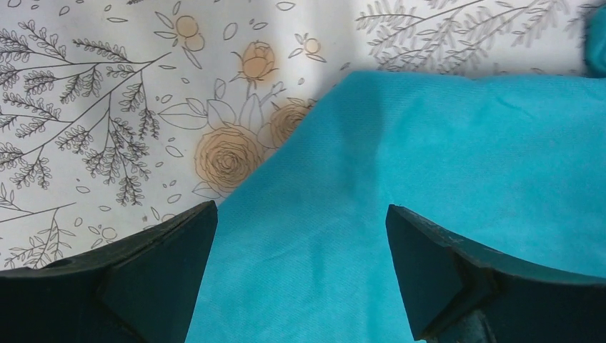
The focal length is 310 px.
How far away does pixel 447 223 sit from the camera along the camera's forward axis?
0.20 m

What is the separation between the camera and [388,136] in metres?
0.17

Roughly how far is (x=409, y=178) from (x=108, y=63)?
6.89 inches

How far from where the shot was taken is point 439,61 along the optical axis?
16.7 cm

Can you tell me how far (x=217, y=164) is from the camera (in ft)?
0.57

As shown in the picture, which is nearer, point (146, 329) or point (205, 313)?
point (146, 329)

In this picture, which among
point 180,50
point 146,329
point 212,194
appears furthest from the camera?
point 212,194

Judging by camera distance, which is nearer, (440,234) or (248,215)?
(440,234)

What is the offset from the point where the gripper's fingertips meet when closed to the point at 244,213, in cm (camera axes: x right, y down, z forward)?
(-3.2, 0.4, 2.9)

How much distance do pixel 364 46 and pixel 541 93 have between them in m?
0.10

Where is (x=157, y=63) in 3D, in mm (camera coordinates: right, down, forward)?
(-75, -57, 156)

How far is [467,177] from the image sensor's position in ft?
0.61

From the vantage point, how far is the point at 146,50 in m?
0.15

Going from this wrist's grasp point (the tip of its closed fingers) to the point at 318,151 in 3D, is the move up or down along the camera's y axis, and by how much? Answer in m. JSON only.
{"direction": "up", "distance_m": 0.032}

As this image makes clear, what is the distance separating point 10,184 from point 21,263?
1.96 inches

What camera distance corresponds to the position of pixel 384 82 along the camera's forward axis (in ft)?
0.52

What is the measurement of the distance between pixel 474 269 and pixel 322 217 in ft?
0.38

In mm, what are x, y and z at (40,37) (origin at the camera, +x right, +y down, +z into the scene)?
(-129, -67, 148)

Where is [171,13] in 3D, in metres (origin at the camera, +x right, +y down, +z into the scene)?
(-0.066, -0.079, 0.150)

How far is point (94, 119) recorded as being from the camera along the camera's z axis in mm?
161

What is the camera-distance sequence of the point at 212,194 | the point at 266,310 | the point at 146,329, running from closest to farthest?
the point at 146,329 → the point at 212,194 → the point at 266,310

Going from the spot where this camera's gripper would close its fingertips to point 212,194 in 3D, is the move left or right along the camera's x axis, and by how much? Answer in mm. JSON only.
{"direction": "left", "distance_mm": 51}

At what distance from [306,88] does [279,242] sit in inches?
3.65

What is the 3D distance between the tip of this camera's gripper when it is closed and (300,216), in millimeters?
36

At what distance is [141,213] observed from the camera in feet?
0.58

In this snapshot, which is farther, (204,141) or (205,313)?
(205,313)

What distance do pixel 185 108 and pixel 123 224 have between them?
0.08 m
